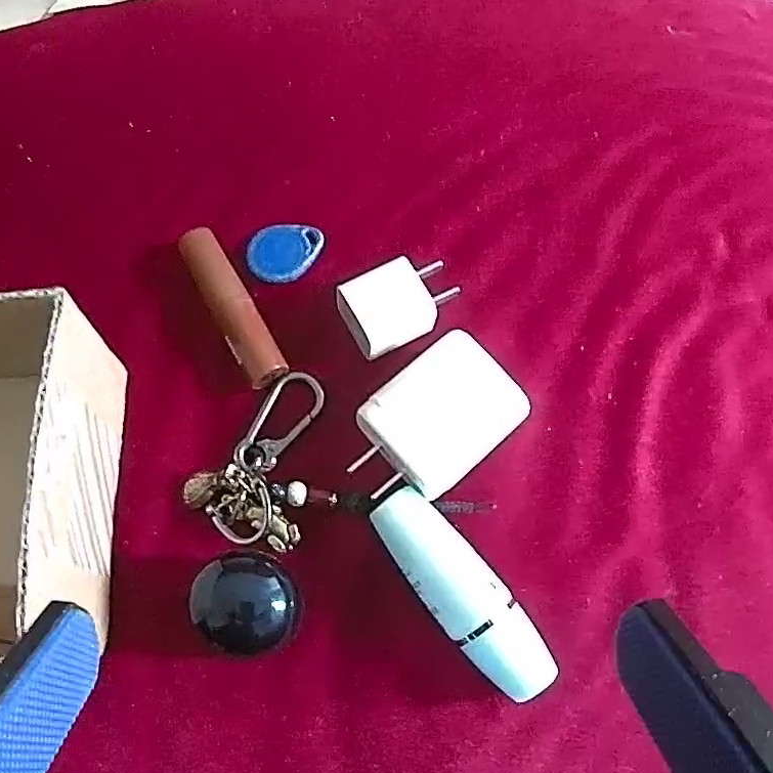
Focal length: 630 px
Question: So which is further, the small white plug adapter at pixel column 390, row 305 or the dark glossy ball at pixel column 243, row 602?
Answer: The small white plug adapter is further away.

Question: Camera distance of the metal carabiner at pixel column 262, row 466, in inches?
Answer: 9.3 in or so.

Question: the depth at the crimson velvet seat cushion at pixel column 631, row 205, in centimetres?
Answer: I'd say 27.9 cm.

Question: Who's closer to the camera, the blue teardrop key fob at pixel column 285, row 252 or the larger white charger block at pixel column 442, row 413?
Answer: The larger white charger block is closer.

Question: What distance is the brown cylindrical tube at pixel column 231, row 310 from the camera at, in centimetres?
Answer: 24.1 cm from the camera.

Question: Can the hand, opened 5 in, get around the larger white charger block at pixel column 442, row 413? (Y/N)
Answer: Y

